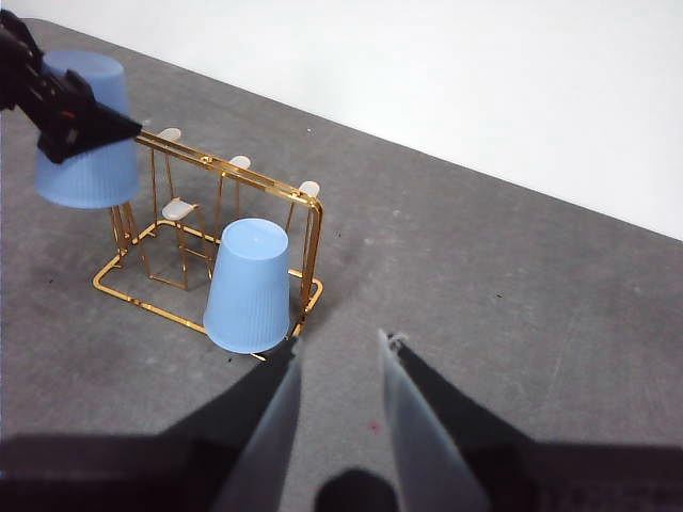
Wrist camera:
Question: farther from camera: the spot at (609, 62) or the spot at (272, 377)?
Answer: Between the spot at (609, 62) and the spot at (272, 377), the more distant from the lens is the spot at (609, 62).

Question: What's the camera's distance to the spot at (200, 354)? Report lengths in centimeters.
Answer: The estimated depth of the spot at (200, 354) from the camera is 48.1 centimeters.

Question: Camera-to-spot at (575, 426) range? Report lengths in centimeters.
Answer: Measured from the camera, the spot at (575, 426) is 50.1 centimeters away.

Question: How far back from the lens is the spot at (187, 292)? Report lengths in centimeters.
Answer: The z-distance from the camera to the spot at (187, 292) is 53.2 centimeters.

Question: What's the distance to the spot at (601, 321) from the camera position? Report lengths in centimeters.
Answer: The spot at (601, 321) appears at a camera distance of 61.7 centimeters.

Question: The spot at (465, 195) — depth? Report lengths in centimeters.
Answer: From the viewpoint of this photo, the spot at (465, 195) is 76.5 centimeters away.

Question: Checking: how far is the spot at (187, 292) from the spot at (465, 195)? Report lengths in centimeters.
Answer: The estimated distance from the spot at (465, 195) to the spot at (187, 292) is 45.3 centimeters.

